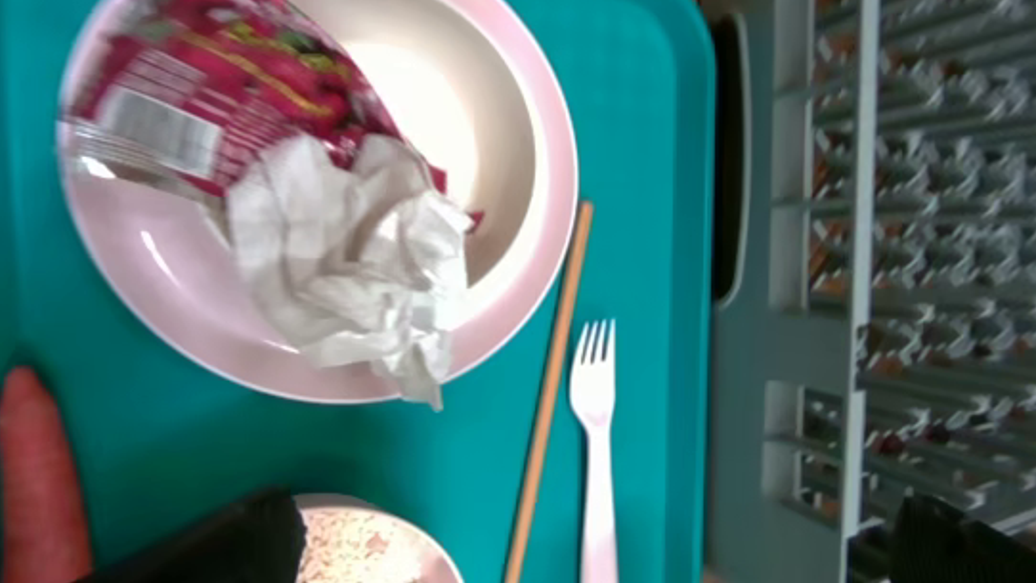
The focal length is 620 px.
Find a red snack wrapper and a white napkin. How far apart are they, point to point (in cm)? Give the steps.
Red snack wrapper: at (224, 75), depth: about 17.5 cm
White napkin: at (348, 237), depth: about 19.6 cm
Gap across the image: about 5.2 cm
Depth gap = 19.6 - 17.5 = 2.1 cm
Total distance = sqrt(gap across the image^2 + depth gap^2) = sqrt(5.2^2 + 2.1^2) = 5.6 cm
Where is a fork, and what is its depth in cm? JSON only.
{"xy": [593, 352], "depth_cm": 31.4}
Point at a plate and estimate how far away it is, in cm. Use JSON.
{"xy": [450, 58], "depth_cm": 25.2}
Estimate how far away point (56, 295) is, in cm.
21.6
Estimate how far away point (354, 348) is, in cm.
18.2
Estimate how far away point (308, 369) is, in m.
0.24
